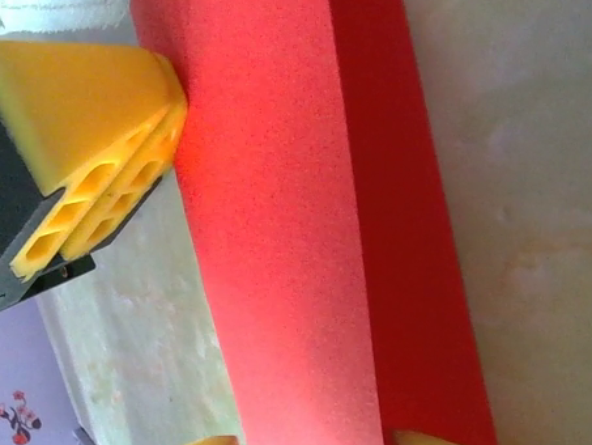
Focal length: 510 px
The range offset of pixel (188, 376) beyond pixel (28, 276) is 7.9 cm.
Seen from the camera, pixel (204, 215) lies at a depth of 14.3 cm.
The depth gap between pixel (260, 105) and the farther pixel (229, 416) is 8.3 cm.
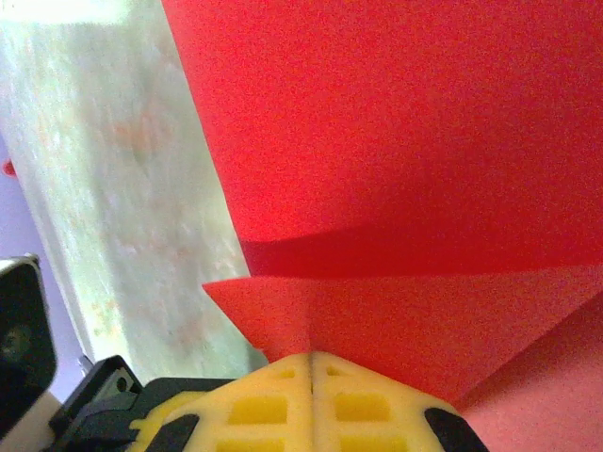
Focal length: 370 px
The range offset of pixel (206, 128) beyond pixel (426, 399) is 5.1 cm.
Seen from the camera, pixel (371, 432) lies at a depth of 5.8 cm.
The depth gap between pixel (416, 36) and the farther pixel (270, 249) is 4.8 cm.
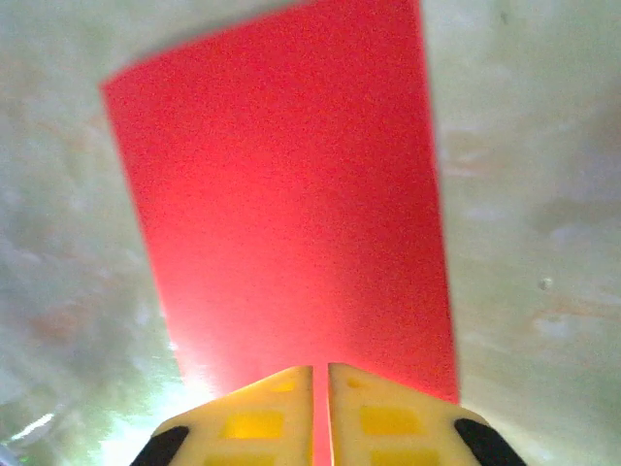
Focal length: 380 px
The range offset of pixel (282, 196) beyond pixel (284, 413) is 3.4 cm.
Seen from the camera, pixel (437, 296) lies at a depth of 8.9 cm.
